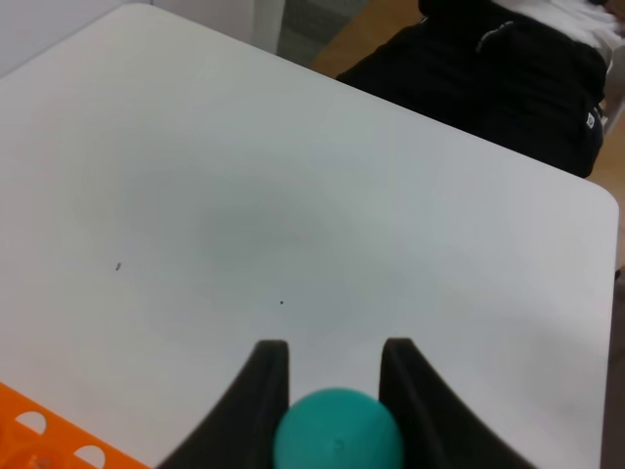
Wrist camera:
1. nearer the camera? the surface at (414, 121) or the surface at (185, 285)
The surface at (185, 285).
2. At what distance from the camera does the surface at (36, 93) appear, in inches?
18.1 inches.
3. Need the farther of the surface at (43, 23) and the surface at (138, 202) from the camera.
The surface at (43, 23).
